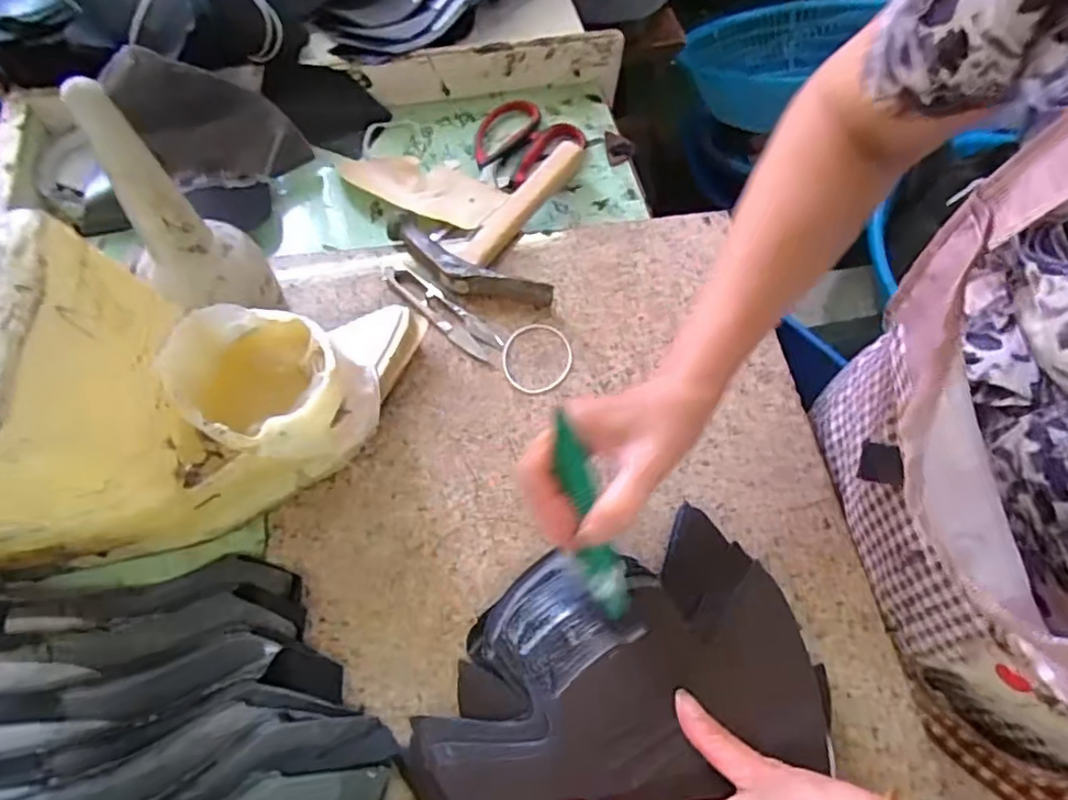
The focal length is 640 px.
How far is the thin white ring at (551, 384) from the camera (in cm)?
48.8
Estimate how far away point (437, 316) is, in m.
0.493
